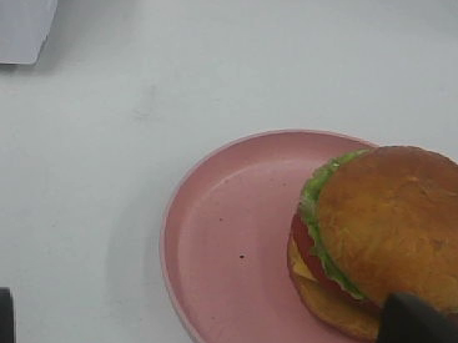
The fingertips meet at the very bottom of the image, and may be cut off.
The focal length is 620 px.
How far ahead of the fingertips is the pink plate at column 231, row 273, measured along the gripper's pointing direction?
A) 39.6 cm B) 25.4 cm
B) 25.4 cm
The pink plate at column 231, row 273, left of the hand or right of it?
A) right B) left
A) right
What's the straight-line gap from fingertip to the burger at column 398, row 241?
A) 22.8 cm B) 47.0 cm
A) 22.8 cm
